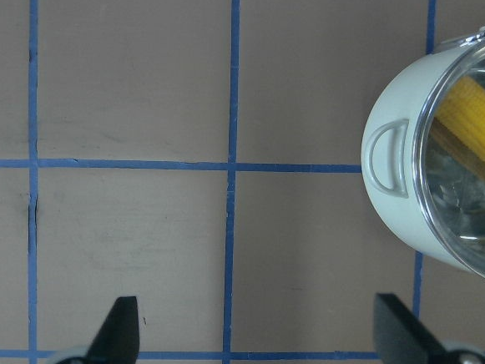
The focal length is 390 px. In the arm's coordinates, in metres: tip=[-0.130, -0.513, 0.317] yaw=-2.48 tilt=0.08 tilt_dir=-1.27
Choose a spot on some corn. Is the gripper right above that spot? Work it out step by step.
Corn: at (462, 113)
Where the gripper would land: (226, 202)
Gap right in the picture: about 0.237 m
Gap up in the picture: about 0.101 m
Picture right, in the arm's axes = (cos(yaw), sin(yaw)) = (cos(-2.48), sin(-2.48)) = (-0.789, -0.614)
Picture up, in the arm's axes = (-sin(yaw), cos(yaw)) = (0.614, -0.789)
Move = gap right * picture right + gap up * picture up = 0.237 * (-0.789, -0.614) + 0.101 * (0.614, -0.789) = (-0.125, -0.225) m
Goal = tip + move = (-0.130, -0.513) + (-0.125, -0.225) = (-0.255, -0.738) m
Distance to move = sqrt((-0.125)^2 + (-0.225)^2) = 0.257 m
Lined up (within 0.02 m)? 0.257 >= 0.02, so no
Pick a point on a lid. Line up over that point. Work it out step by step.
Lid: at (451, 132)
Where the gripper would land: (226, 202)
Gap right in the picture: about 0.241 m
Gap up in the picture: about 0.082 m
Picture right, in the arm's axes = (cos(yaw), sin(yaw)) = (cos(-2.48), sin(-2.48)) = (-0.789, -0.614)
Picture up, in the arm's axes = (-sin(yaw), cos(yaw)) = (0.614, -0.789)
Move = gap right * picture right + gap up * picture up = 0.241 * (-0.789, -0.614) + 0.082 * (0.614, -0.789) = (-0.140, -0.213) m
Goal = tip + move = (-0.130, -0.513) + (-0.140, -0.213) = (-0.270, -0.726) m
Distance to move = sqrt((-0.140)^2 + (-0.213)^2) = 0.255 m
Lined up to begin with (within 0.02 m)? 0.255 >= 0.02, so no
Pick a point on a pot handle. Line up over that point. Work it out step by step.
Pot handle: at (397, 190)
Where the gripper would land: (226, 202)
Gap right in the picture: about 0.159 m
Gap up in the picture: about 0.026 m
Picture right, in the arm's axes = (cos(yaw), sin(yaw)) = (cos(-2.48), sin(-2.48)) = (-0.789, -0.614)
Picture up, in the arm's axes = (-sin(yaw), cos(yaw)) = (0.614, -0.789)
Move = gap right * picture right + gap up * picture up = 0.159 * (-0.789, -0.614) + 0.026 * (0.614, -0.789) = (-0.109, -0.118) m
Goal = tip + move = (-0.130, -0.513) + (-0.109, -0.118) = (-0.239, -0.631) m
Distance to move = sqrt((-0.109)^2 + (-0.118)^2) = 0.161 m
Lined up to begin with (within 0.02 m)? 0.161 >= 0.02, so no
